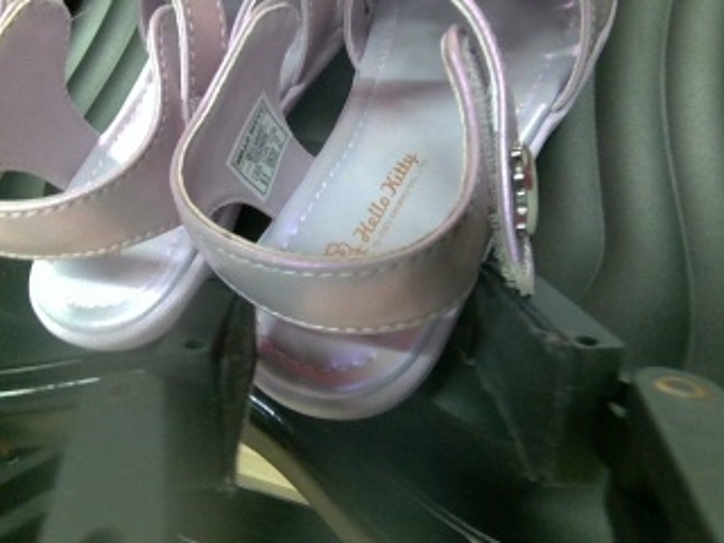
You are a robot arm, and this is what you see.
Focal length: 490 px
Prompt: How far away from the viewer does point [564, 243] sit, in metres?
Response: Its depth is about 0.135 m.

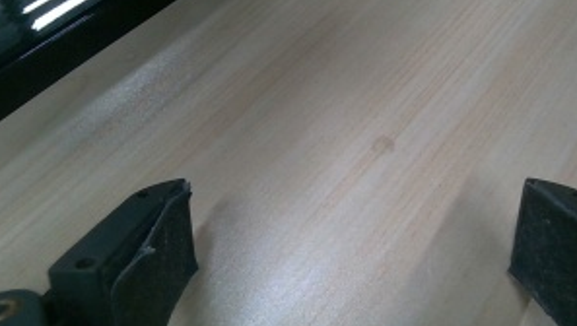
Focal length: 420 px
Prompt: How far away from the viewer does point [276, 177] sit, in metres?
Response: Its depth is about 0.115 m.

